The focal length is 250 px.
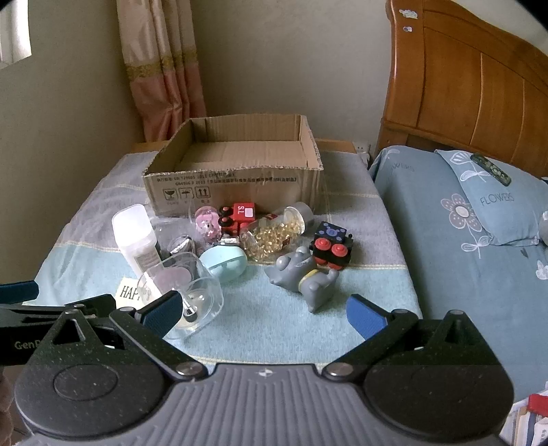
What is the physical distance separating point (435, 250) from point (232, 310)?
44.6cm

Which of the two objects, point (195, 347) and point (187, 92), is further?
point (187, 92)

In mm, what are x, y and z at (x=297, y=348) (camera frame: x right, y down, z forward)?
(31, 112, 236)

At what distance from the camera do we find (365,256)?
12.56 inches

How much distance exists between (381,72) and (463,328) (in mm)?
1052

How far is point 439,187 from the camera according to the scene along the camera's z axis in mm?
612

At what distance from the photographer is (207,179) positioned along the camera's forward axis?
1.077 ft

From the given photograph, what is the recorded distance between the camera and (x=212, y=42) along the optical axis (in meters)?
0.805

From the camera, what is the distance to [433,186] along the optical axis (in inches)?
24.28

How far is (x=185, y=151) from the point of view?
0.493 metres

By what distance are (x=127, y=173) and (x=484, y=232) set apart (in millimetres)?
860

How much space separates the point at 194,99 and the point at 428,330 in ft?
3.105

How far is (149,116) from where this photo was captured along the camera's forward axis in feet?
2.517

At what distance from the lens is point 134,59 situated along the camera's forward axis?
0.577 metres

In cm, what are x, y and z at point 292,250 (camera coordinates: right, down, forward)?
(3.4, 1.9, 32.8)

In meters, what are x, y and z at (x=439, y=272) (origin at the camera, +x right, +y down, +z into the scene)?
(0.344, 0.075, 0.419)

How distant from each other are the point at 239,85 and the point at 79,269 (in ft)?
3.069

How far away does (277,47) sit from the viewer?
2.609 ft

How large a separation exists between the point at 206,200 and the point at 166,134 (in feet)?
1.891

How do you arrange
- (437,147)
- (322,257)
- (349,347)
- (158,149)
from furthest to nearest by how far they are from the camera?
(437,147) → (158,149) → (322,257) → (349,347)

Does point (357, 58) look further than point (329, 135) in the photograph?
No

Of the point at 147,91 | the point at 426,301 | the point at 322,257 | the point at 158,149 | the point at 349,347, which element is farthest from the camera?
the point at 147,91

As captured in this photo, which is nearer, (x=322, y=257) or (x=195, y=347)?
(x=195, y=347)
